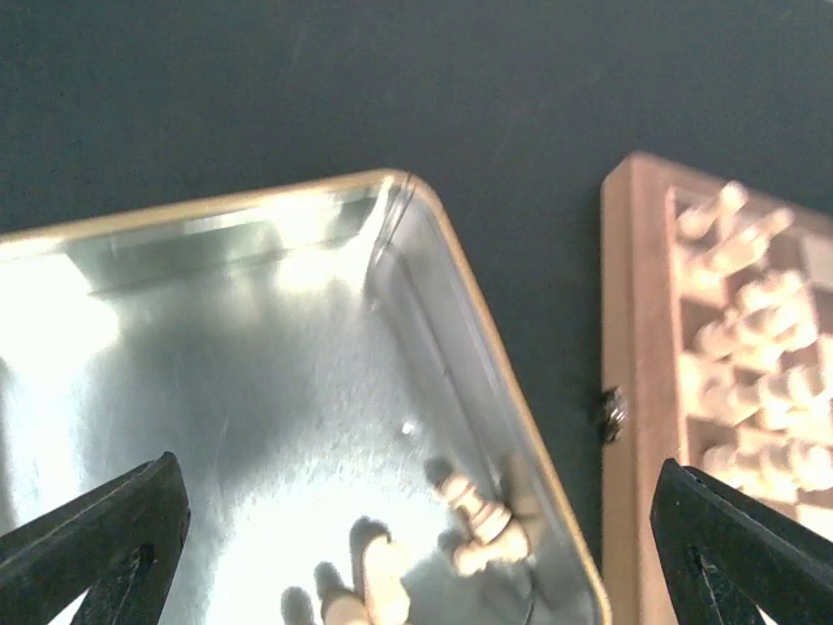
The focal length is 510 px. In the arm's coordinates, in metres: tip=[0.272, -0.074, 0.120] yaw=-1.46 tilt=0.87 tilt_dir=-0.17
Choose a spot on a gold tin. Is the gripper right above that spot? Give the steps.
Gold tin: at (483, 333)
Spot straight below the gripper: (332, 504)
Offset right in the image ≈ 0.044 m
Offset up in the image ≈ 0.059 m
Image right, in the arm's axes = (cos(yaw), sin(yaw)) = (cos(-1.46), sin(-1.46)) = (0.111, -0.994)
Image up, in the arm's axes = (-sin(yaw), cos(yaw)) = (0.994, 0.111)
Move = offset right · image right + offset up · image up = 0.044 · (0.111, -0.994) + 0.059 · (0.994, 0.111) = (0.064, -0.037) m
Target = tip + move = (0.272, -0.074) + (0.064, -0.037) = (0.336, -0.111) m
Length of the move = √(0.064² + (-0.037)²) = 0.074 m
Lined up (within 0.02 m)? 0.074 ≥ 0.02, so no
